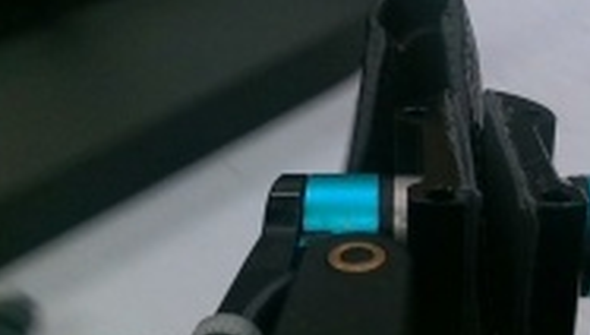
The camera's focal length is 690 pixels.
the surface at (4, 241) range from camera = 9.5 inches
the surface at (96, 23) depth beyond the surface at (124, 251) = 3.8 inches
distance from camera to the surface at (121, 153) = 9.6 inches
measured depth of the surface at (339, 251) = 3.0 inches
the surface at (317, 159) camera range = 10.3 inches
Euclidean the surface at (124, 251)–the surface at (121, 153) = 1.3 inches
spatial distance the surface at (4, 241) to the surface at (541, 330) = 8.0 inches
